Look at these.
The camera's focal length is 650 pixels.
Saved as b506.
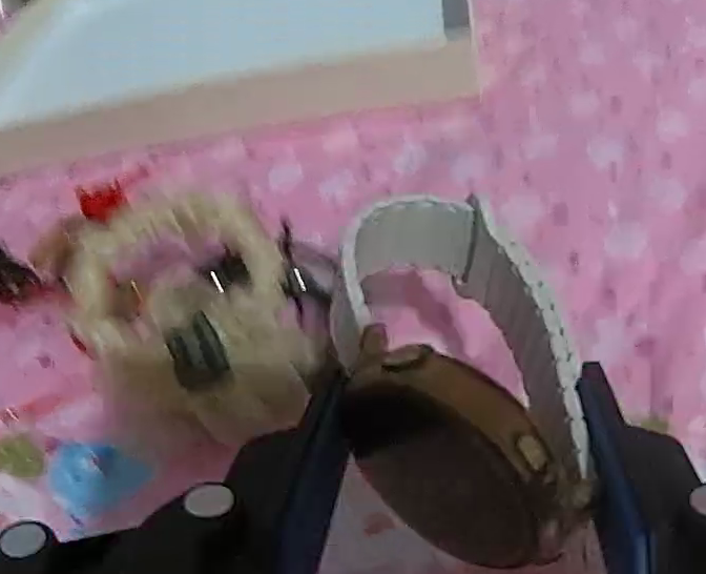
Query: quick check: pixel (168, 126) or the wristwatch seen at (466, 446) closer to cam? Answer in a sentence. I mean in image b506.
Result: The wristwatch seen at (466, 446) sits closer.
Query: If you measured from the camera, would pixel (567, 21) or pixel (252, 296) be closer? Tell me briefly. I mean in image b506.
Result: Looks like pixel (252, 296).
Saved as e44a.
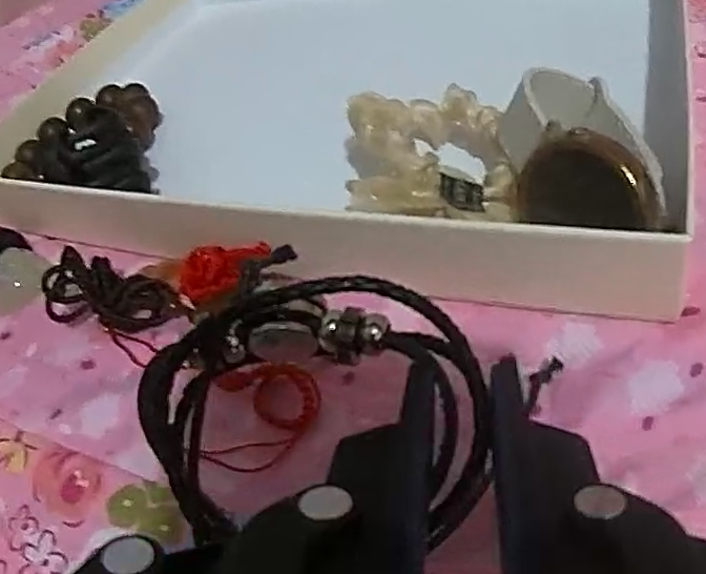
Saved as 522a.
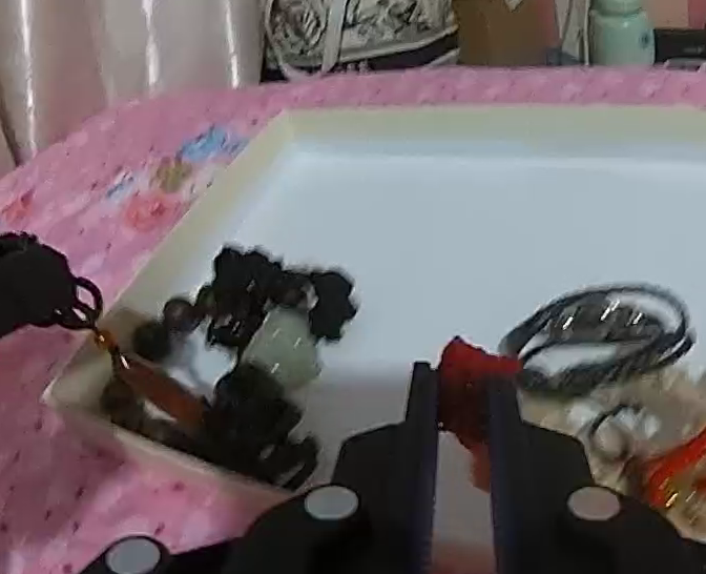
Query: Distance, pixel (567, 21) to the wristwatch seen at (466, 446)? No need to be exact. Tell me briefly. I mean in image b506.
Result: Looks like 0.28 meters.
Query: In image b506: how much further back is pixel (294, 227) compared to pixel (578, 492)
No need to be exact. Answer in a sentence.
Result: Pixel (294, 227) sits 0.16 meters further back.
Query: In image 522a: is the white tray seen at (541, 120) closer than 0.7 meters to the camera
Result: yes
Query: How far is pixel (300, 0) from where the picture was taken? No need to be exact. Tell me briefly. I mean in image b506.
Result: Approximately 0.38 meters.
